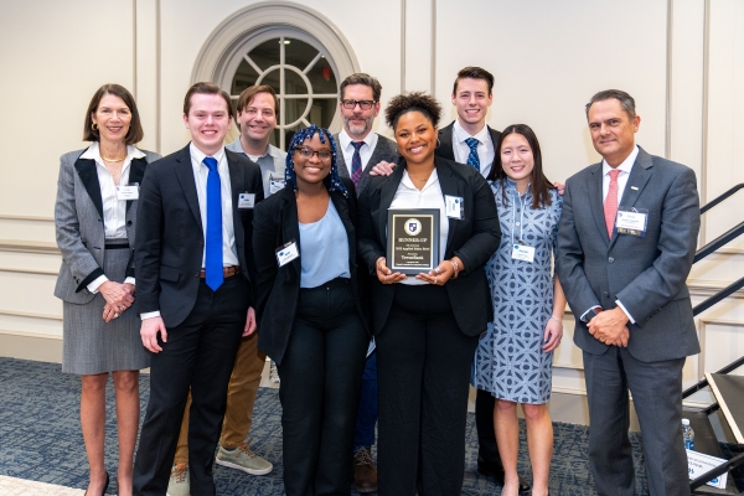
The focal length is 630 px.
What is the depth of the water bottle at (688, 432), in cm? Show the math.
Endpoints: (686, 418), (690, 450)
Actual span ≈ 15.9 cm
Span in the image = √((690 − 686)² + (450 − 418)²) = 32 px
Depth = focal length × actual span / span in the image = 630 × 15.9 / 32 = 313.0 cm
